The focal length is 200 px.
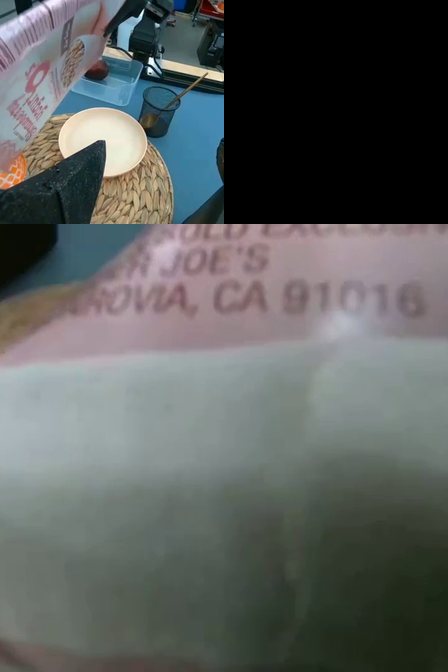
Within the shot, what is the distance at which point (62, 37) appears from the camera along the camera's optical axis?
0.23 m

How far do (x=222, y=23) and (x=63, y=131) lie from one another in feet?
9.88

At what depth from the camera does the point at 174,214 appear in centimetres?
35.3

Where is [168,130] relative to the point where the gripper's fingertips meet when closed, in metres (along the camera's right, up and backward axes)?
(0.122, -0.029, -0.403)

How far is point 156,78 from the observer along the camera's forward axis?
2.184 ft

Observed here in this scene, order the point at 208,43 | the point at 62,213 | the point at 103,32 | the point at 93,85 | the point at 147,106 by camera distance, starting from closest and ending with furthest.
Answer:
the point at 62,213 → the point at 103,32 → the point at 147,106 → the point at 93,85 → the point at 208,43

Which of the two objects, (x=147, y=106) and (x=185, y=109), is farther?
(x=185, y=109)

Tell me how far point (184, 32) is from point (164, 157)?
3646mm

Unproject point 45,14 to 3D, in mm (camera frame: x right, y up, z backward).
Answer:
(-58, 87, -189)

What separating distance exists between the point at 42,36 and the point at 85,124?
293 millimetres

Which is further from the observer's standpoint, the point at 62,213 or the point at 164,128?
the point at 164,128

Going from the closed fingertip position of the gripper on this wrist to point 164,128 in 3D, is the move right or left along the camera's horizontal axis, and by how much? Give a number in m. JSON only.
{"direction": "right", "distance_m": 0.102}

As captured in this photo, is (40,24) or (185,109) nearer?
(40,24)

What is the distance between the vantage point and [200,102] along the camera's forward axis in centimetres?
61.3

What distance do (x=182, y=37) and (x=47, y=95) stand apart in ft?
11.70

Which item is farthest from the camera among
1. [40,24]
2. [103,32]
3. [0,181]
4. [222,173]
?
[0,181]

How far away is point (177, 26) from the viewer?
3.72 meters

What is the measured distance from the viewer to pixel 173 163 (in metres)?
0.43

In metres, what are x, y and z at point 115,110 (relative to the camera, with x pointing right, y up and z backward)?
(0.010, 0.004, -0.493)

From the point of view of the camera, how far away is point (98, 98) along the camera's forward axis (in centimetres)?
57.2

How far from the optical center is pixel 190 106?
594mm

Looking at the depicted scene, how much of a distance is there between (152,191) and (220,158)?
0.31 meters

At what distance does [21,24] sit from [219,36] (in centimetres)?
284.3

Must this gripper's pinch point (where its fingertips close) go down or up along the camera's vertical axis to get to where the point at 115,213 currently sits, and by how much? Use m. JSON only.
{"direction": "down", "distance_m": 0.154}

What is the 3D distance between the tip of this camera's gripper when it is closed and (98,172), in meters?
0.04

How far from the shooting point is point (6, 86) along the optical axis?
196 mm

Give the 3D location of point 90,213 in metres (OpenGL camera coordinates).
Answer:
(-0.009, -0.043, -0.087)
